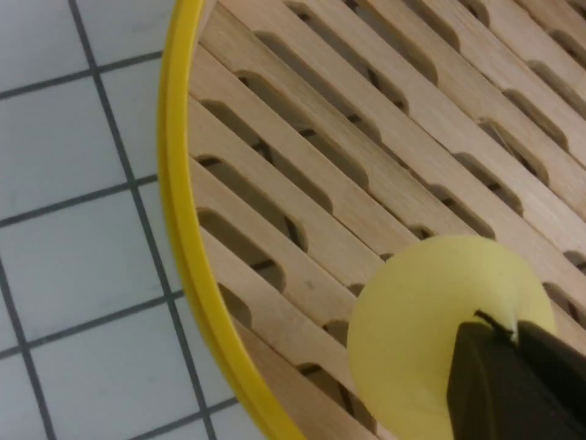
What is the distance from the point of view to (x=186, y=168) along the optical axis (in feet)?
0.445

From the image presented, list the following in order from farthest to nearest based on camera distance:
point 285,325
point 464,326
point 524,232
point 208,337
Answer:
point 524,232 > point 285,325 > point 208,337 > point 464,326

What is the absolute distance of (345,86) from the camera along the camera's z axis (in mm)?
184

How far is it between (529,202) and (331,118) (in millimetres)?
75

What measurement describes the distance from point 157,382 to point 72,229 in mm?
60

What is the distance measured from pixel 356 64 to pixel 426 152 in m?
0.038

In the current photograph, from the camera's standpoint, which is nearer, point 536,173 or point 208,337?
point 208,337

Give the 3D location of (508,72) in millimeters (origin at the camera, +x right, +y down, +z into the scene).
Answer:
(75, -52, 196)

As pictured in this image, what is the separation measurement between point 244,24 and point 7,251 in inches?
4.24

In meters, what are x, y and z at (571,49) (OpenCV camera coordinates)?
(0.101, -0.062, 0.204)

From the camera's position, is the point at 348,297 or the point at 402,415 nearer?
the point at 402,415

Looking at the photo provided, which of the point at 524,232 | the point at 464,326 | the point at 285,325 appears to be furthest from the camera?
the point at 524,232

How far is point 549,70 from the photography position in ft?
0.656

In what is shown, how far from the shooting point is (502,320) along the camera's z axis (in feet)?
0.373

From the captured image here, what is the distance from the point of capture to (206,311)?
0.132m

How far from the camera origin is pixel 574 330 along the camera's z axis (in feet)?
0.627

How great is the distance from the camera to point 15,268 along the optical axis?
0.182 m

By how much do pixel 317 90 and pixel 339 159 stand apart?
2.4cm

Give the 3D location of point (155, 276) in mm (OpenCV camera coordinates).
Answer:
(-48, 20, 191)

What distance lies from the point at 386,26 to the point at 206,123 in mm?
72

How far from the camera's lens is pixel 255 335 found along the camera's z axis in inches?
6.58

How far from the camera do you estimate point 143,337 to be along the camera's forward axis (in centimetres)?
18.8
